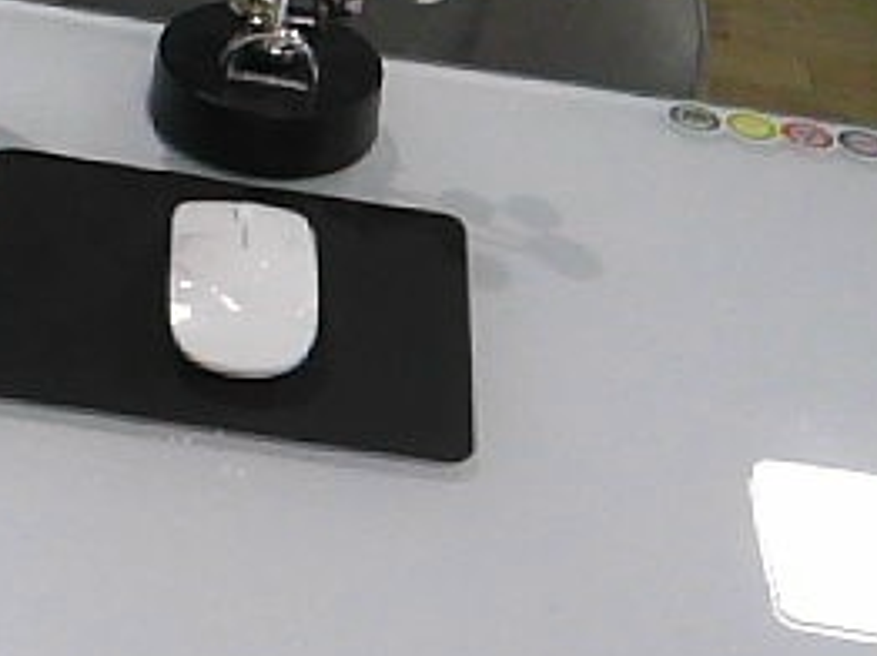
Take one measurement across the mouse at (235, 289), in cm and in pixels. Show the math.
Physical size ≈ 5.7 cm
Edge pixels: (169, 289), (316, 289)
Size in the image = 316 - 169 = 147 px
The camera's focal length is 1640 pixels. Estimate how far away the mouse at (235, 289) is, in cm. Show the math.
Depth = focal length · physical size / size in the image = 1640 · 5.7 / 147 = 63.6 cm
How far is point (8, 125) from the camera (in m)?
0.735
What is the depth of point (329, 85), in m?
0.730
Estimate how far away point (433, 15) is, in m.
0.943
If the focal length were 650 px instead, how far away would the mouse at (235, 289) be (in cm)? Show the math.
Depth = focal length · physical size / size in the image = 650 · 5.7 / 147 = 25.2 cm
